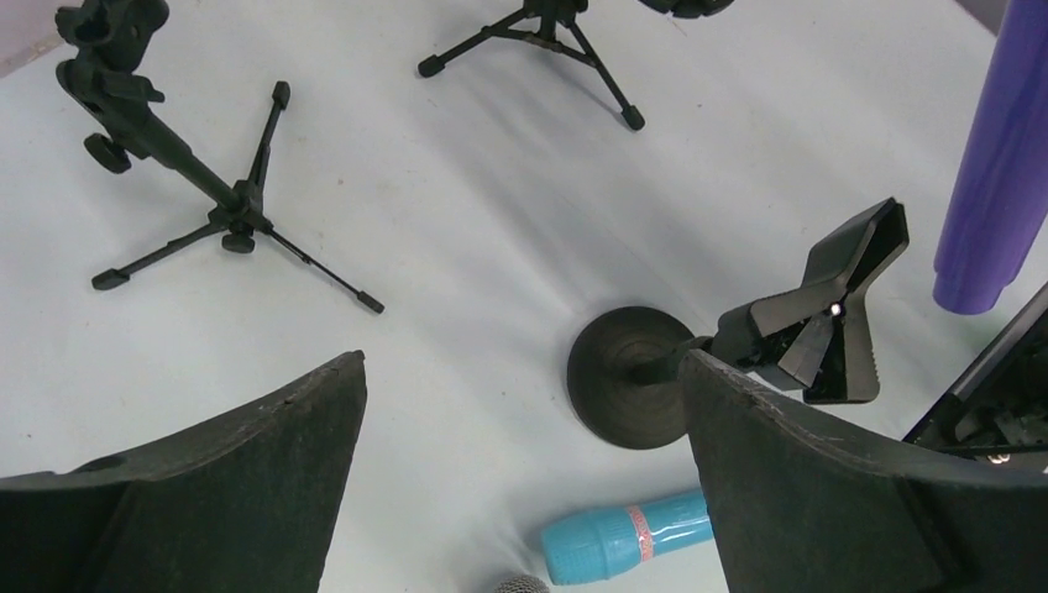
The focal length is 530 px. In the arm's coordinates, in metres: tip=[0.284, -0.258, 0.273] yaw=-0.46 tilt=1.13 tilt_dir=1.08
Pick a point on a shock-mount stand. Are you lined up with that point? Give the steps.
Shock-mount stand: at (110, 27)
Where the gripper would land if lowered vertically: (505, 411)
Error right in the picture ≈ -0.189 m
Error up in the picture ≈ 0.165 m
Picture right, in the arm's axes = (cos(yaw), sin(yaw)) = (cos(-0.46), sin(-0.46)) = (0.896, -0.444)
Picture up, in the arm's axes = (-sin(yaw), cos(yaw)) = (0.444, 0.896)
Move = error right * picture right + error up * picture up = -0.189 * (0.896, -0.444) + 0.165 * (0.444, 0.896) = (-0.096, 0.232) m
Goal = tip + move = (0.284, -0.258) + (-0.096, 0.232) = (0.188, -0.026) m
Length of the move = sqrt((-0.096)^2 + 0.232^2) = 0.251 m
Lined up (within 0.02 m)? 0.251 >= 0.02, so no
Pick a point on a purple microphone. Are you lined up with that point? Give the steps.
Purple microphone: at (999, 204)
Where the gripper would land if lowered vertically: (505, 411)
Error right in the picture ≈ 0.193 m
Error up in the picture ≈ 0.069 m
Picture right, in the arm's axes = (cos(yaw), sin(yaw)) = (cos(-0.46), sin(-0.46)) = (0.896, -0.444)
Picture up, in the arm's axes = (-sin(yaw), cos(yaw)) = (0.444, 0.896)
Move = error right * picture right + error up * picture up = 0.193 * (0.896, -0.444) + 0.069 * (0.444, 0.896) = (0.204, -0.024) m
Goal = tip + move = (0.284, -0.258) + (0.204, -0.024) = (0.488, -0.282) m
Length of the move = sqrt(0.204^2 + (-0.024)^2) = 0.205 m
Lined up (within 0.02 m)? 0.205 >= 0.02, so no
